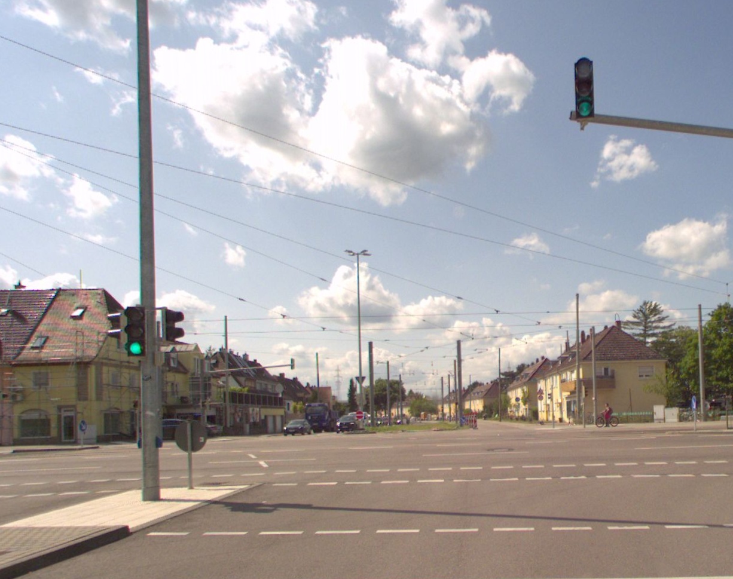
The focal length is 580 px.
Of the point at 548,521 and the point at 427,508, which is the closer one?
the point at 548,521

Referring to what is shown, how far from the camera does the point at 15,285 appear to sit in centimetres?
5814

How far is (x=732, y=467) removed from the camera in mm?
10352

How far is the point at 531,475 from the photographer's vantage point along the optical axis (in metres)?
10.7

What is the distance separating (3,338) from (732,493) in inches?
2213

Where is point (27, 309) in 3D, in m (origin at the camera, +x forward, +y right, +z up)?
(55.65, -26.40, -2.32)

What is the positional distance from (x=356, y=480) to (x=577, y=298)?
45344mm

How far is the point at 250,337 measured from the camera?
116 feet

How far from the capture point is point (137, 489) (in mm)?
11920

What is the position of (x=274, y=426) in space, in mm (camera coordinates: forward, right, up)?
(72204, -10334, -16326)

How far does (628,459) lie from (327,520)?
817cm

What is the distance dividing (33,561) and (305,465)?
918 centimetres

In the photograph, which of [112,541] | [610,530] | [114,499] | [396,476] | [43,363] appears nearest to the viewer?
[610,530]

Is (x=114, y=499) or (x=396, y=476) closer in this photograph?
(x=114, y=499)

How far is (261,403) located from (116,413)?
1820 cm

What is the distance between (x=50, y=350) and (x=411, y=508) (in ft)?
163

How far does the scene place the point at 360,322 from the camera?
47.6m

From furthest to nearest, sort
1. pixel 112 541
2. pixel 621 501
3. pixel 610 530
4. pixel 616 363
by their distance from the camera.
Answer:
1. pixel 616 363
2. pixel 621 501
3. pixel 112 541
4. pixel 610 530

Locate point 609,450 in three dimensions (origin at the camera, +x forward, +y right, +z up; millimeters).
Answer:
(14430, 6623, -4227)

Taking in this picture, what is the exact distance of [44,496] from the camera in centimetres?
1219

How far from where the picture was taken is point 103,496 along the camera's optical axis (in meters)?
11.3

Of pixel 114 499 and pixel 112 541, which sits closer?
pixel 112 541

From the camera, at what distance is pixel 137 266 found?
1072cm
